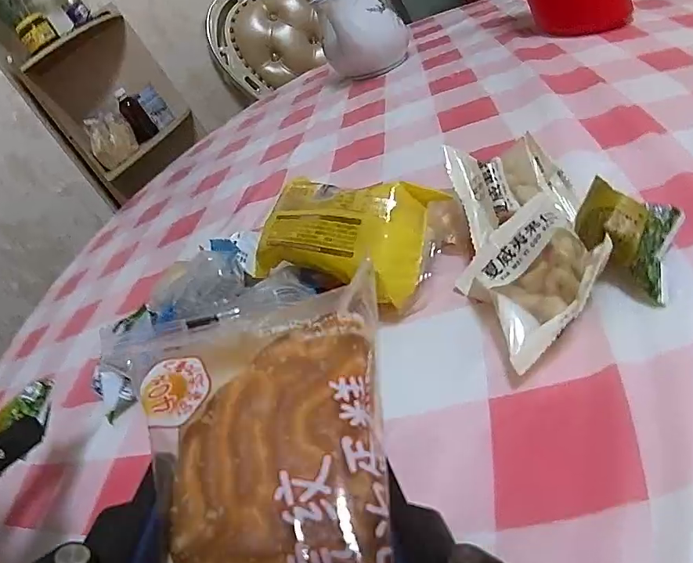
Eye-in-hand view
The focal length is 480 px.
Camera-to-point x=27, y=497 range? No need to be exact. About 258 mm.
Can you tell how far point x=345, y=407 is from the camera? No need to be exact. About 98 mm.
Report the depth value at point x=360, y=401. No need to be exact. About 99 mm.
Distance of point x=131, y=436 from camera < 540 mm? Reply YES or NO. YES.
